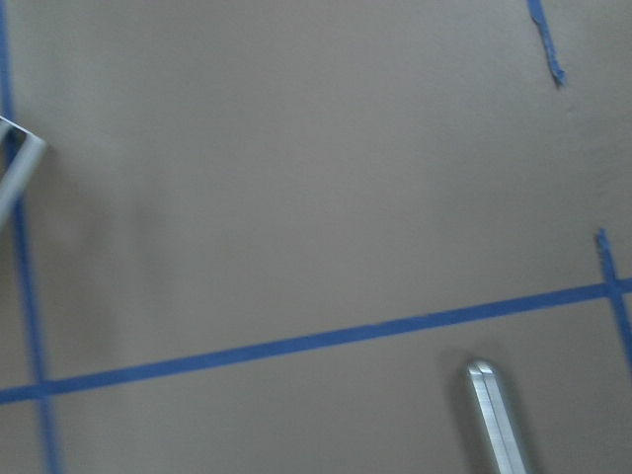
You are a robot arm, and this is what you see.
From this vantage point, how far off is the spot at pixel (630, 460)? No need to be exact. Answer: 30 centimeters.
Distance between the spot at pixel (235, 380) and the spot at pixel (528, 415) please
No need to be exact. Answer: 20 centimeters.
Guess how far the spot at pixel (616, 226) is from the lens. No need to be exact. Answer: 32 centimeters.
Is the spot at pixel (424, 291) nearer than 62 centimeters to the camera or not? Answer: Yes.
